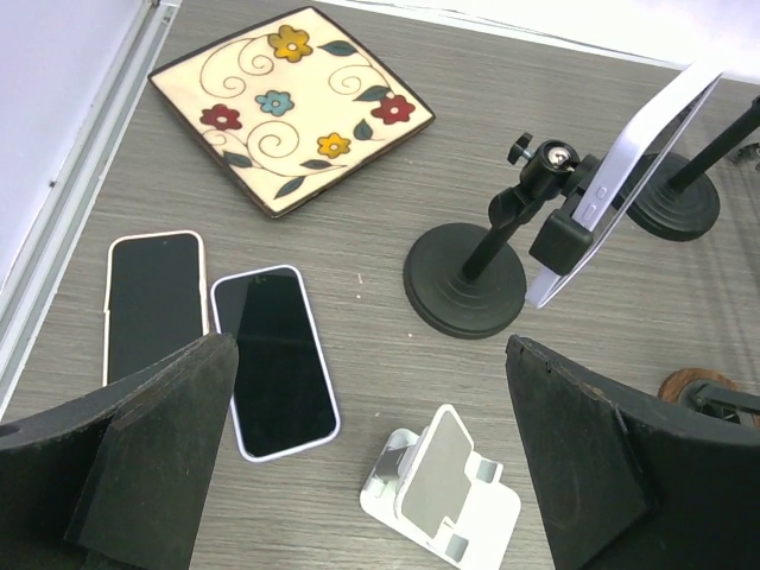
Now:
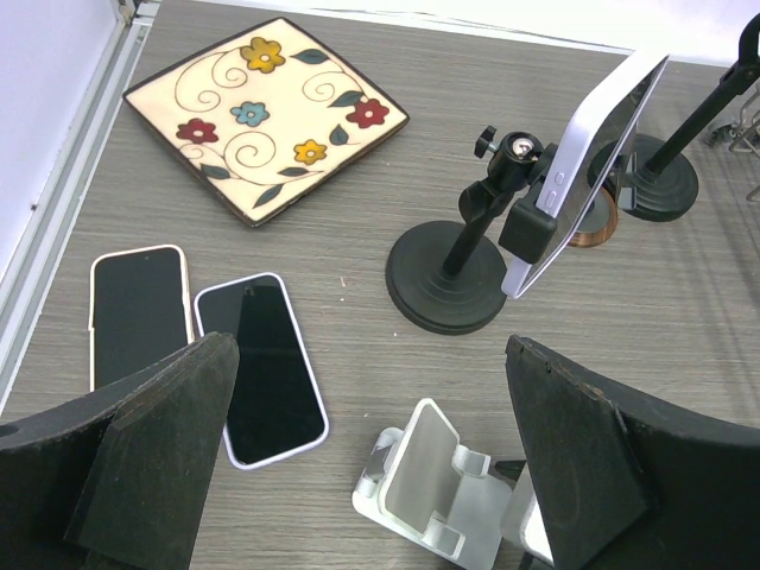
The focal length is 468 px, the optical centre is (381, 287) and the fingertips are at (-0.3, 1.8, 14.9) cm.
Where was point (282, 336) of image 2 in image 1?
[297, 330]
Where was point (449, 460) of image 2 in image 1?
[462, 466]
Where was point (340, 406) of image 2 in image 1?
[351, 404]
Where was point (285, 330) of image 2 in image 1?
[301, 324]
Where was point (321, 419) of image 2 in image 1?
[332, 416]
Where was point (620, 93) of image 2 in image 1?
[674, 109]
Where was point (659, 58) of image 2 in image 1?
[714, 76]
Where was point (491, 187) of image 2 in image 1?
[522, 194]
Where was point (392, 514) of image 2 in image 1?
[406, 518]
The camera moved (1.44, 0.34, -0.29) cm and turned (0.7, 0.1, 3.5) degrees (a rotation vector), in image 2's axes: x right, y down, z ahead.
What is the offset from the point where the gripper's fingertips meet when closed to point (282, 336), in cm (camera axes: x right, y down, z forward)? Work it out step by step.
Match in image 1: (297, 330)
Lens distortion: small
Without the rotation = (297, 330) rotated by (-0.7, -0.1, -3.5) degrees = (299, 341)
Parallax in x = 299 − 282 = 17 px
Pixels from centre = 299 − 381 = -82 px
Depth = (focal length × move right − pixels from centre × move ahead) / parallax = (468 × 1.44 − (-82) × (-0.29)) / 17 = (673.92 − 23.78) / 17 = 650.14 / 17 = 38.2 cm
Right of the camera = (x − centre x) × depth / focal length = (282 − 381) × 38.2 / 468 = -8.1 cm
Down from the camera = (y − centre y) × depth / focal length = (336 − 287) × 38.2 / 468 = 4.0 cm
Offset = (right, down, depth) − fingertips = (-8.1, 4.0, 38.2) − (-0.3, 1.8, 14.9) = (-7.8, 2.2, 23.3) cm
Between the fingers? no
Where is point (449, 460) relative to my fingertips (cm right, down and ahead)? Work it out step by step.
Match in image 1: (462, 466)
Lens distortion: small
Without the rotation = (462, 466) rotated by (-0.7, -0.1, -3.5) degrees = (473, 467)
Parallax in x = 473 − 449 = 24 px
Pixels from centre = 473 − 381 = 92 px
Depth = (focal length × move right − pixels from centre × move ahead) / parallax = (468 × 1.44 − 92 × (-0.29)) / 24 = (673.92 − (-26.68)) / 24 = 700.6 / 24 = 29.2 cm
Right of the camera = (x − centre x) × depth / focal length = (449 − 381) × 29.2 / 468 = 4.2 cm
Down from the camera = (y − centre y) × depth / focal length = (460 − 287) × 29.2 / 468 = 10.8 cm
Offset = (right, down, depth) − fingertips = (4.2, 10.8, 29.2) − (-0.3, 1.8, 14.9) = (4.5, 9.0, 14.3) cm
Between the fingers? no
